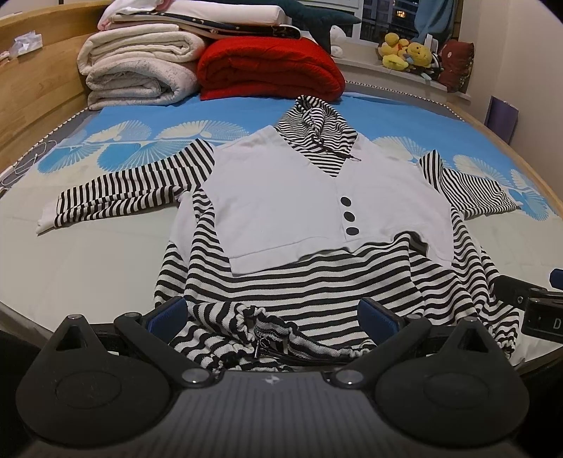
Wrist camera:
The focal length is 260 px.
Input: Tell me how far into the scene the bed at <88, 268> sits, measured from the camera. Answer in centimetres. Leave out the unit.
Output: 32.4
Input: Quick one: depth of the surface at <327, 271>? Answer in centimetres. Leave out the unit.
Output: 33.7
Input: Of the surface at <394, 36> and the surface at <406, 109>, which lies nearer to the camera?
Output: surface at <406, 109>
